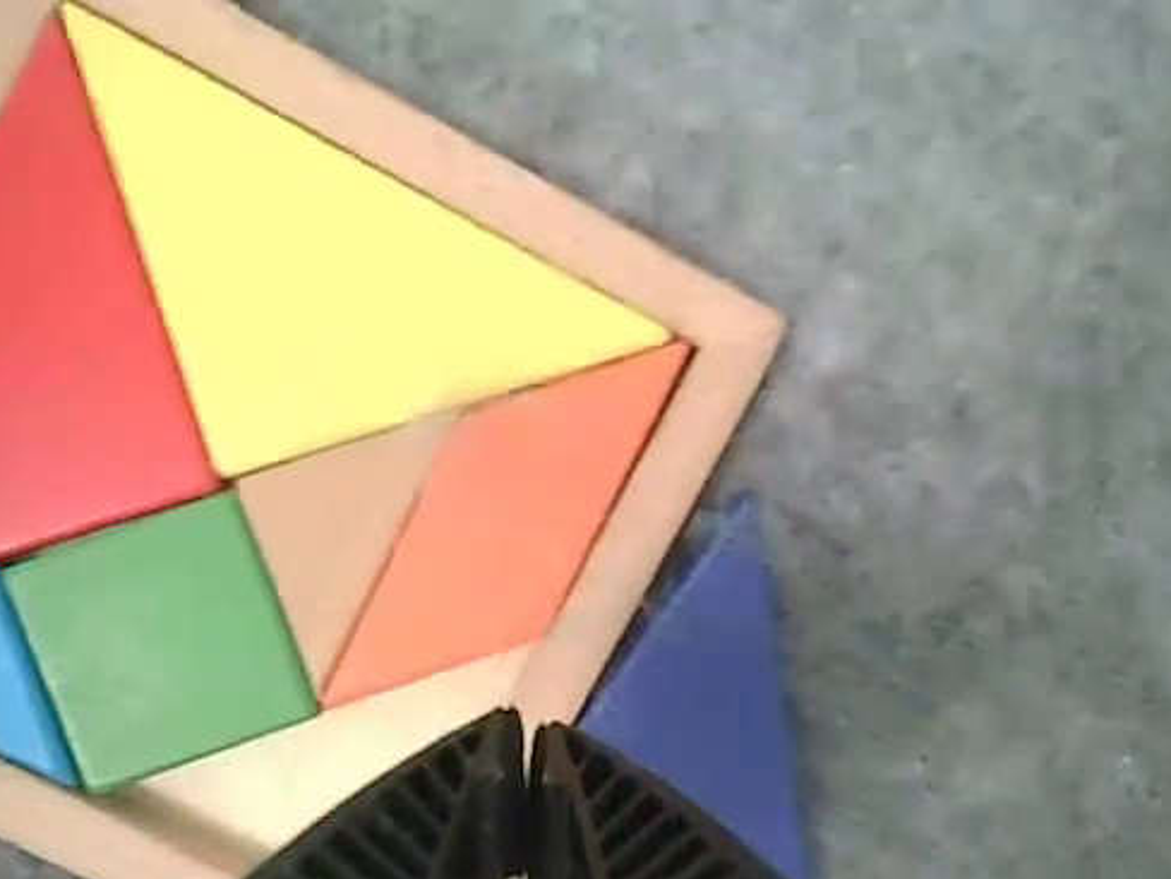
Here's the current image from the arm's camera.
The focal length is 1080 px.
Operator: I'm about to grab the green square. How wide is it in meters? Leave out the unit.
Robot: 0.035
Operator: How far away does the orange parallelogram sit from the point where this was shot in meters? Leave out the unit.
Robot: 0.159
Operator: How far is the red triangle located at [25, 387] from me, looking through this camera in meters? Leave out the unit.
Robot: 0.154
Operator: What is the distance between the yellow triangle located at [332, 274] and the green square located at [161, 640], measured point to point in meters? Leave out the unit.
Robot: 0.058
